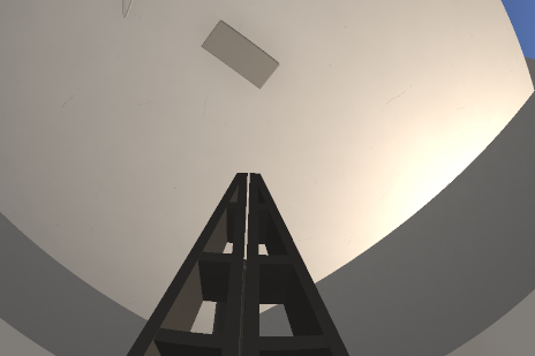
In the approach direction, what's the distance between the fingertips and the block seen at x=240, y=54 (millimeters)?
Approximately 262 millimeters
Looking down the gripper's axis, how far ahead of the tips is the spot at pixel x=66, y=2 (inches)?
Approximately 11.3 inches
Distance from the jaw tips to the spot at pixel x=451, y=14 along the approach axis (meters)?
Approximately 0.296 meters
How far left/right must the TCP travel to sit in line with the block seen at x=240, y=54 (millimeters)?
Left: 15 millimeters
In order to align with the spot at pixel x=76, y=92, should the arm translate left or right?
Left
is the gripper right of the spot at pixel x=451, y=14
No
